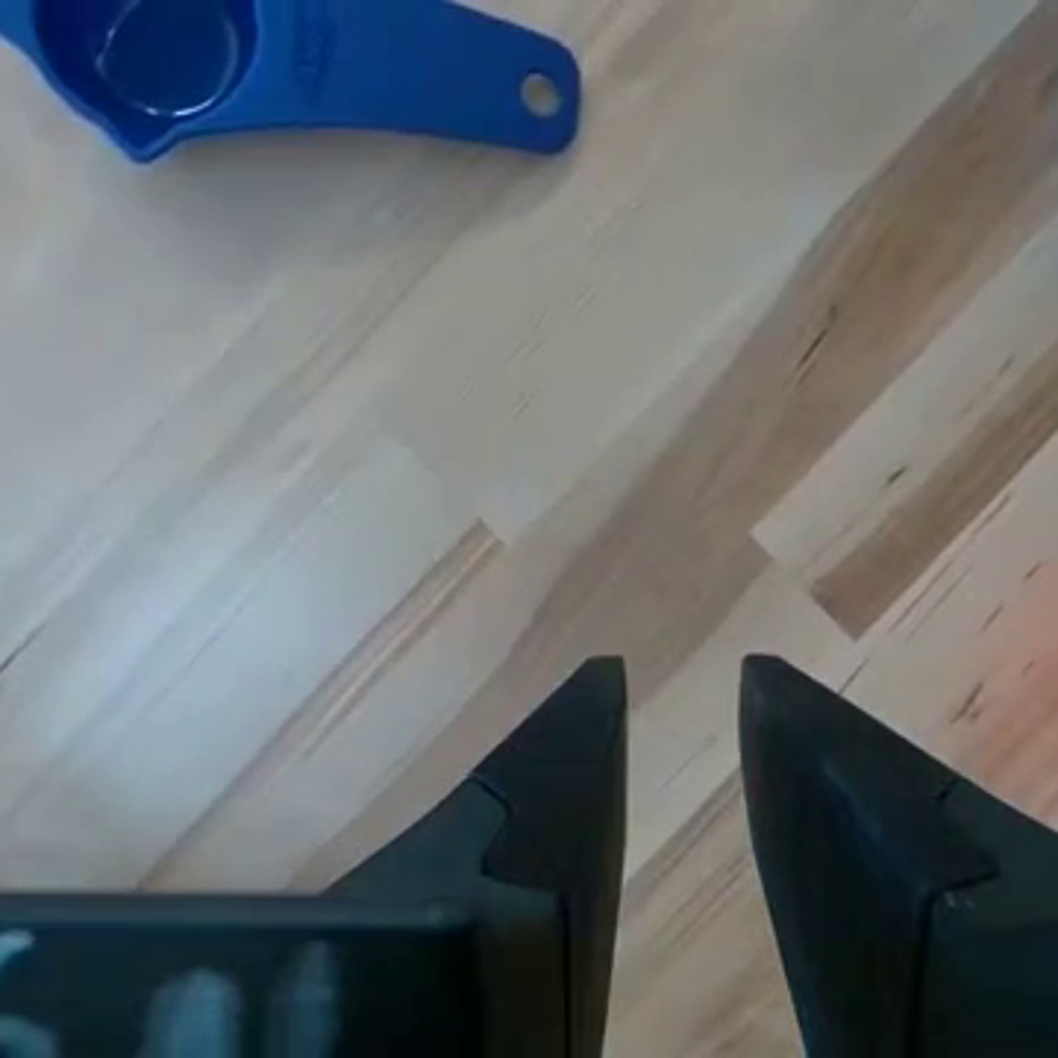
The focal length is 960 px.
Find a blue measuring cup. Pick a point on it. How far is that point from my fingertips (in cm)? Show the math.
Where the fingertips would meet: pixel (694, 704), depth ≈ 11.0 cm
Blue measuring cup: pixel (177, 72), depth ≈ 23.1 cm
Ahead = object depth - fingertip depth = 23.1 - 11.0 = 12.1 cm
Right of the fingertips ≈ -11.5 cm
Down from the fingertips ≈ -13.3 cm
Total distance = sqrt(ahead^2 + right^2 + down^2) = sqrt(12.1^2 + (-11.5)^2 + (-13.3)^2) = 21.3 cm
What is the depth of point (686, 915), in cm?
27.0
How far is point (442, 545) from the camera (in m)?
0.255
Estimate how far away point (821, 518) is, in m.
0.265
